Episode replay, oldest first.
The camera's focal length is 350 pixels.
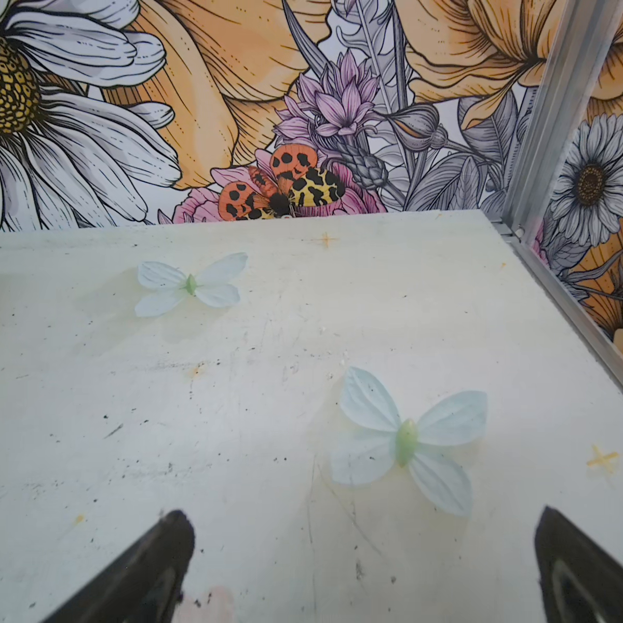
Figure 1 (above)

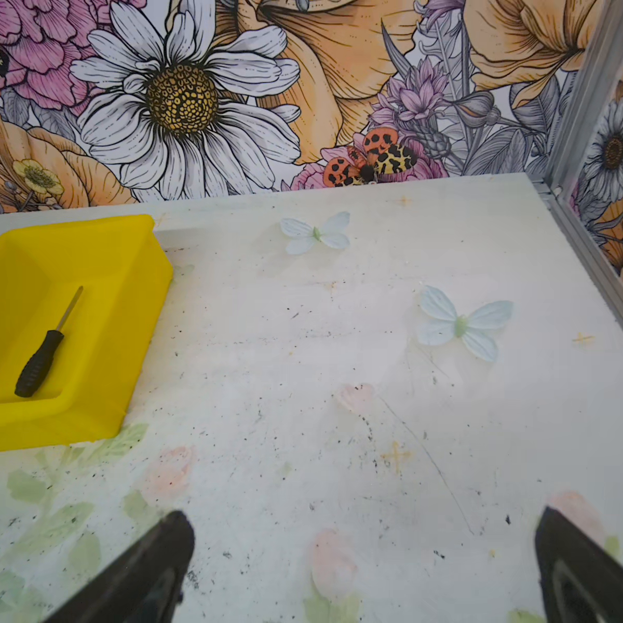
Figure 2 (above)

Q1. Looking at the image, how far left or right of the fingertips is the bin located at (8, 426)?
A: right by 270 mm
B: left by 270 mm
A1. B

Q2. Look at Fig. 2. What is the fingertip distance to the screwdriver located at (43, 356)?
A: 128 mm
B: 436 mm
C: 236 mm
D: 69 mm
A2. B

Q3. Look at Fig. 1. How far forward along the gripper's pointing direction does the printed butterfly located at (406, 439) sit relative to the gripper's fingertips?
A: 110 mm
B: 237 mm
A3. A

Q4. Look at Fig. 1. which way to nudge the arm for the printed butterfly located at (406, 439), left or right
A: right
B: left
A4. A

